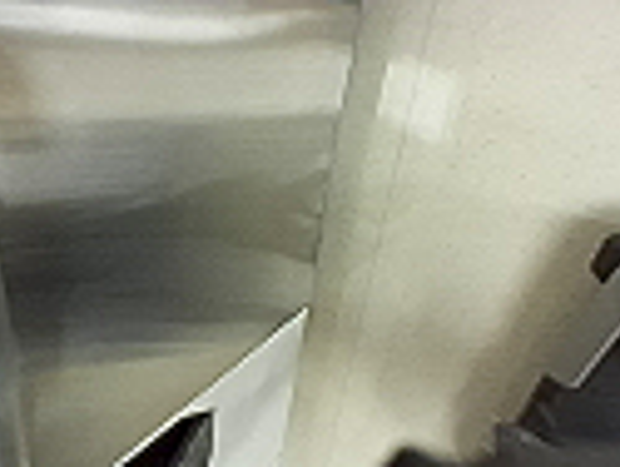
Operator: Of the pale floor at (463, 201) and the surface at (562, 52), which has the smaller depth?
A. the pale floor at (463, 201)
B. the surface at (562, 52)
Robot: B
